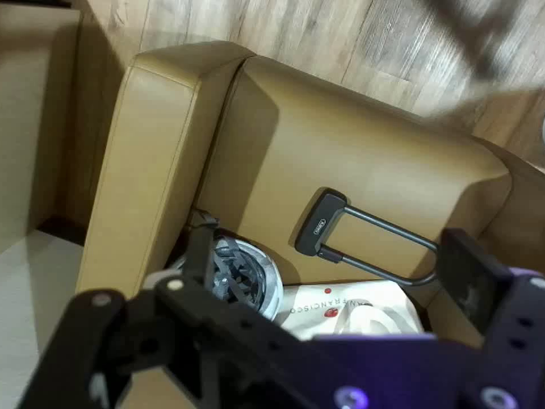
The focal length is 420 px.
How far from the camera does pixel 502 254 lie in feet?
2.484

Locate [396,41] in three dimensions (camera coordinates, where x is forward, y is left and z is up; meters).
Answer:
(1.137, -0.330, 0.437)

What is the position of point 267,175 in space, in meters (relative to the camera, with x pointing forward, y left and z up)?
(0.805, 0.011, 0.056)

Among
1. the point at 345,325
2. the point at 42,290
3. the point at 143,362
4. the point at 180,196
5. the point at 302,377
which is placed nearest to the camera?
the point at 302,377

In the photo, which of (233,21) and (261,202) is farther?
(233,21)

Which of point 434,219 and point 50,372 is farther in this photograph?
point 434,219

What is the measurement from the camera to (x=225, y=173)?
0.818m

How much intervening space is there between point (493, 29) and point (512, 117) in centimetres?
24.1

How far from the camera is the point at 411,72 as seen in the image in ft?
3.821

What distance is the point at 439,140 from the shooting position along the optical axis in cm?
81.9

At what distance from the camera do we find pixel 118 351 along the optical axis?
0.347 ft

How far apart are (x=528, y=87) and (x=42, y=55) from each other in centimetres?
127.9

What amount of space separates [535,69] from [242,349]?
1323 mm

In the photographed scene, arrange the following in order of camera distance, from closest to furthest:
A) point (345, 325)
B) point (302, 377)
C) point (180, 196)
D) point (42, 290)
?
point (302, 377) < point (180, 196) < point (345, 325) < point (42, 290)

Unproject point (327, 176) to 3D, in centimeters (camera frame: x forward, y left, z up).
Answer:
(79.0, -10.2, 5.2)

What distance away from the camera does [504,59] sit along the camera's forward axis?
3.733 feet

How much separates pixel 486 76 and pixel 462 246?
1.186 metres

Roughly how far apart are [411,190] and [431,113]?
1.658 feet

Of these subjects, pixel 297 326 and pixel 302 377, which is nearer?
pixel 302 377

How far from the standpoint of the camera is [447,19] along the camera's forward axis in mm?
1111

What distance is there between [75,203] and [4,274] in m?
0.351

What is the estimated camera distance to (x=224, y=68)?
671mm

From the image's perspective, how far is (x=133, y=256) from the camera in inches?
24.55
